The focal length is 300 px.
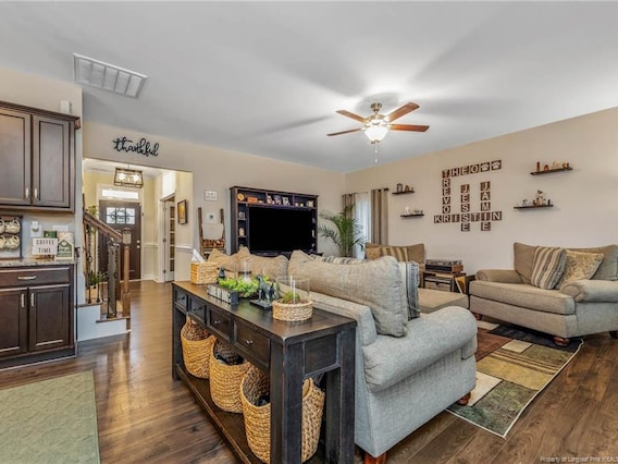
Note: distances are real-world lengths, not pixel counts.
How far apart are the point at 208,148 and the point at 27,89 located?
2.41 metres

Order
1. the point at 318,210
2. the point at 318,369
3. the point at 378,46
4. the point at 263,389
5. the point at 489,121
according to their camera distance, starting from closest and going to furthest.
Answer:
the point at 318,369
the point at 263,389
the point at 378,46
the point at 489,121
the point at 318,210

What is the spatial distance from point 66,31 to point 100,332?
2.81m

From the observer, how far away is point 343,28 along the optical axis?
2203 millimetres

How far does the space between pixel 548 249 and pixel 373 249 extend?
8.44 feet

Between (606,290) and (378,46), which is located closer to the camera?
(378,46)

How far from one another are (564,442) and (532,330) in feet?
7.28

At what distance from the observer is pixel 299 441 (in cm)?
116

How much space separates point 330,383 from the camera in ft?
4.38

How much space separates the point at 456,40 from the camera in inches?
91.0

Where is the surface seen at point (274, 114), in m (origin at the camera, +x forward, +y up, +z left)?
(3.71, 1.46, 0.43)

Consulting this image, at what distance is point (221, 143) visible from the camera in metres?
4.86

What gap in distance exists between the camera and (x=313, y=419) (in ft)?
4.48

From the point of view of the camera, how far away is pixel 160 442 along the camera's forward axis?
160 cm

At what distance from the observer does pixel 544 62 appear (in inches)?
102

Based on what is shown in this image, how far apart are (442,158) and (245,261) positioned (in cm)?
449

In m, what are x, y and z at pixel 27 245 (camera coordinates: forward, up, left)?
(2.89, -0.13, 2.73)

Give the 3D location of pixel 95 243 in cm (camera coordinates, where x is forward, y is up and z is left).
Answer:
(400, -15, 287)

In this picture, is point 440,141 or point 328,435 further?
point 440,141

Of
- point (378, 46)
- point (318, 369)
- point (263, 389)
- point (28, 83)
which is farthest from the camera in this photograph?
point (28, 83)

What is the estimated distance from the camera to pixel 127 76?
282 centimetres

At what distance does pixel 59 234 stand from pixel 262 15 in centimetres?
279

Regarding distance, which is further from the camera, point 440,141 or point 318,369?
point 440,141
